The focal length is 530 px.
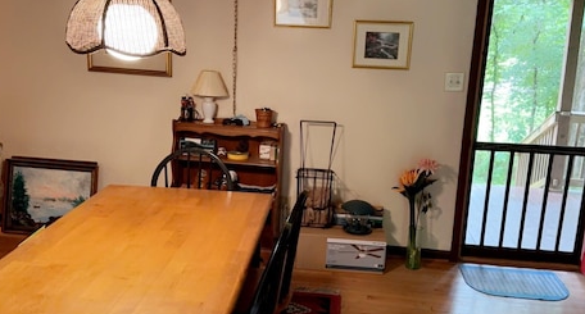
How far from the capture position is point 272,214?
3557mm

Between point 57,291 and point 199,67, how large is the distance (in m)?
2.22

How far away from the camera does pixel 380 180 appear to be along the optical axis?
363 centimetres

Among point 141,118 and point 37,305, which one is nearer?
point 37,305

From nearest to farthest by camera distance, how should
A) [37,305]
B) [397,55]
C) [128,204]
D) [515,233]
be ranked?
[37,305]
[128,204]
[397,55]
[515,233]

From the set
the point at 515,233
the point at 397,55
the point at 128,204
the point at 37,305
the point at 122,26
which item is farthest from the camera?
the point at 515,233

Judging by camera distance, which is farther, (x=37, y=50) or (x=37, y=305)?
(x=37, y=50)

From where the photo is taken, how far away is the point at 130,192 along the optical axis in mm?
2546

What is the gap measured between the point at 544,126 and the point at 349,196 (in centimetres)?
140

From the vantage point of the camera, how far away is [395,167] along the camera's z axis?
360cm

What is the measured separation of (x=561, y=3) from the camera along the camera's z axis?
3.36 meters

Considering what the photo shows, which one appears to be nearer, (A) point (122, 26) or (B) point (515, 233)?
(A) point (122, 26)

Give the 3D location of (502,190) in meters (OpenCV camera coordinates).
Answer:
(1.90, 0.30, 4.78)

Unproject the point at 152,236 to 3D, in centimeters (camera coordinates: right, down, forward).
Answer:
(-53, 30, 203)

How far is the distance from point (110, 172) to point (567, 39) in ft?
10.6

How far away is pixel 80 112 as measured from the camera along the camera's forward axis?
376cm

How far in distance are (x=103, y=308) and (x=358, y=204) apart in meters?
2.18

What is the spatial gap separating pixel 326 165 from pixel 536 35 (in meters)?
1.61

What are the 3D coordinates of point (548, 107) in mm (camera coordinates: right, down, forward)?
(1710, -334, 3514)

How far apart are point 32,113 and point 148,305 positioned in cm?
276

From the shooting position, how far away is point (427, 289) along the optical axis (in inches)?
129

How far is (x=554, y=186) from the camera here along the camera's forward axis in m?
3.72

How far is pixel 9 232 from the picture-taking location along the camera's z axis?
3.90m
